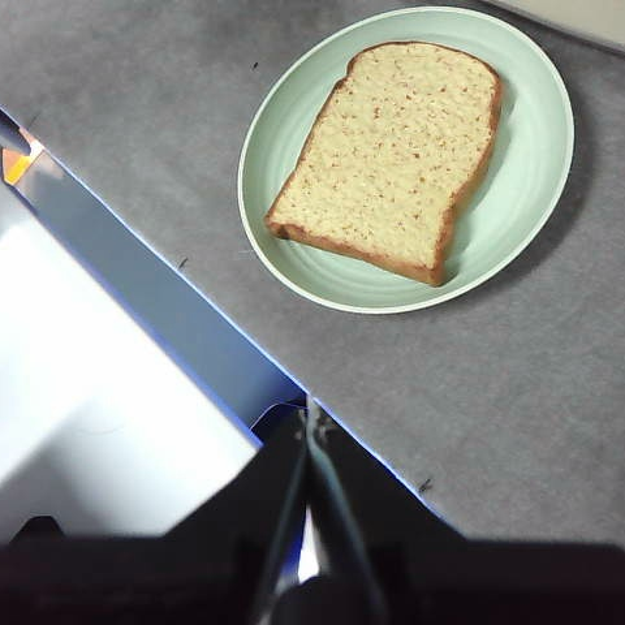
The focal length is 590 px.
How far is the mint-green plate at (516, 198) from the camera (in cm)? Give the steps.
Real span ~ 19.9 cm
Opposite edges: (249, 238), (562, 81)
Apparent span = sqrt((562 - 249)**2 + (238 - 81)**2) = 350 px
Distance = focal length * real span / apparent span = 590 * 19.9 / 350 = 33.5 cm
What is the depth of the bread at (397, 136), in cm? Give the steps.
Real span ~ 14.4 cm
Opposite edges: (351, 256), (433, 45)
Apparent span = sqrt((433 - 351)**2 + (256 - 45)**2) = 226 px
Distance = focal length * real span / apparent span = 590 * 14.4 / 226 = 37.6 cm
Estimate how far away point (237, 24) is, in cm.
46.0
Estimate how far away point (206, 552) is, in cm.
5.7
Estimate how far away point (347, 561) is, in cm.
8.7
